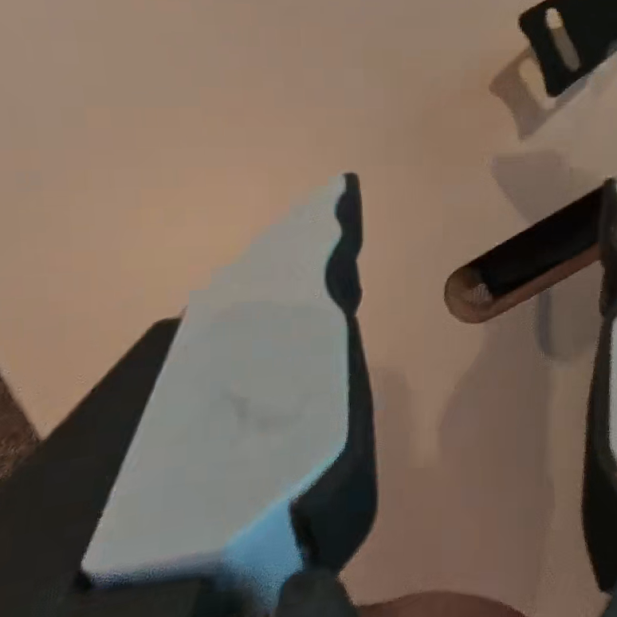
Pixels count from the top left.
Question: Find the depth of the surface at 332,465. In mm, please. Reply in plain English.
Answer: Around 75 millimeters.

Question: Find the depth of the surface at 489,501. In mm, please. Reply in plain English.
Answer: Around 224 millimeters.

Question: Find the depth of the surface at 51,398. In mm, please. Reply in plain English.
Answer: Around 267 millimeters.

Question: Find the depth of the surface at 260,265. In mm, please. Reply in plain English.
Answer: Around 108 millimeters.

Question: Find the depth of the surface at 271,592. In mm, please. Reply in plain English.
Answer: Around 74 millimeters.

Question: Find the depth of the surface at 254,176. In mm, please. Reply in plain English.
Answer: Around 229 millimeters.

